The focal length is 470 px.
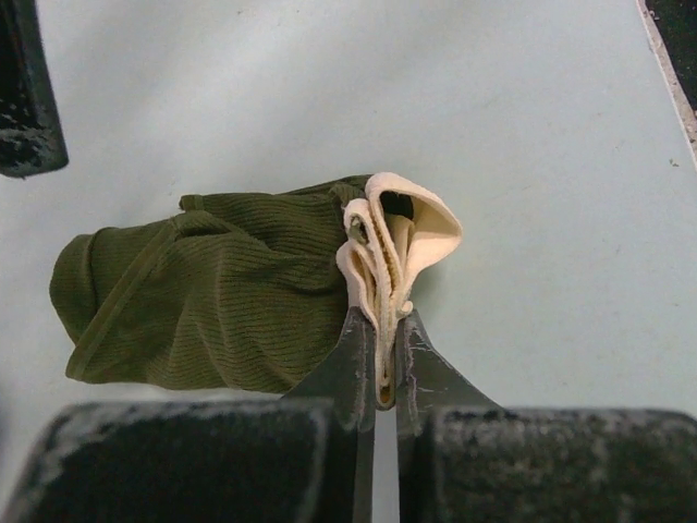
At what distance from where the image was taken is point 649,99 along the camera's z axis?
124 millimetres

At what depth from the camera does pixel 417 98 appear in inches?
6.96

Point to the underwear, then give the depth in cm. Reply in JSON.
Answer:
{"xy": [209, 289], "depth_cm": 18.8}

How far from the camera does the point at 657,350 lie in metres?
0.112

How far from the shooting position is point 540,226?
0.137 metres

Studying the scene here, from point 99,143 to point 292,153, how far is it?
19.7 cm

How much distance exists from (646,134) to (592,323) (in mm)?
55

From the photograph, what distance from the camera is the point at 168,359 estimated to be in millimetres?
215

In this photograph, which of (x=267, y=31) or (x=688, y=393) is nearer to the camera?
(x=688, y=393)

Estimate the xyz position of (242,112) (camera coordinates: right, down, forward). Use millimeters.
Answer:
(-53, -76, 245)

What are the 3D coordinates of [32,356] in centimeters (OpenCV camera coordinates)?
(-21.1, 6.4, 33.6)

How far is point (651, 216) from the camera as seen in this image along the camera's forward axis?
118mm

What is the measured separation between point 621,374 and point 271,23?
0.752 ft

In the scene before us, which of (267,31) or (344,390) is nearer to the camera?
(344,390)

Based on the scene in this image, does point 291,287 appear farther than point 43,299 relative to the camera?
No

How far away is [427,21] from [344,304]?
0.378 ft

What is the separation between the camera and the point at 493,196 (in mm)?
149

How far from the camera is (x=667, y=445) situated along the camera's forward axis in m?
0.030
